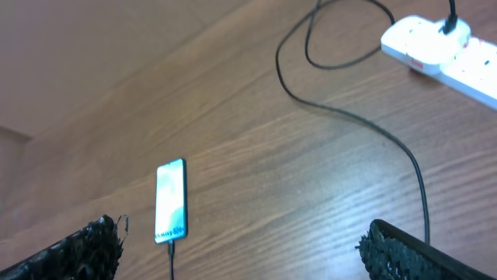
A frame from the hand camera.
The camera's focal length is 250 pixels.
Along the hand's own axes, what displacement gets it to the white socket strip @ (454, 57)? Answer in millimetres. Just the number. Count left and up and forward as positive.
(-271, +33, +272)
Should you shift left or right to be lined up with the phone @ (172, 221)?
left
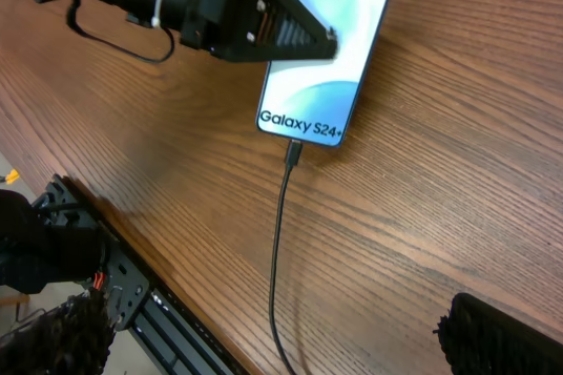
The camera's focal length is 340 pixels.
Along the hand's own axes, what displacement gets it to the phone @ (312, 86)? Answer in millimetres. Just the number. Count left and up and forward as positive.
(-21, +29, +209)
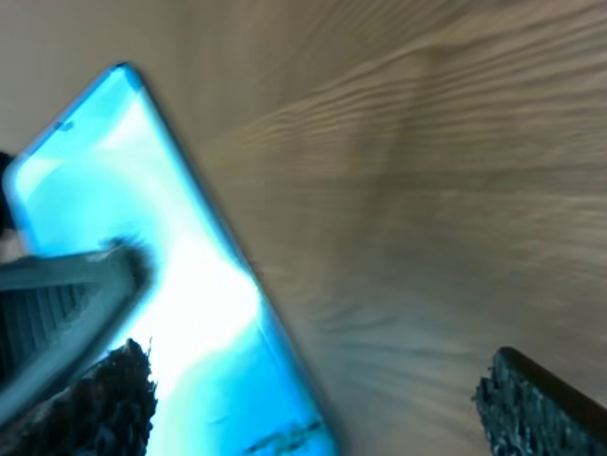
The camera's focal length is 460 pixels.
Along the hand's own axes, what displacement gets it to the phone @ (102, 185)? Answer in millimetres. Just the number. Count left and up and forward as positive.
(+73, +15, +64)
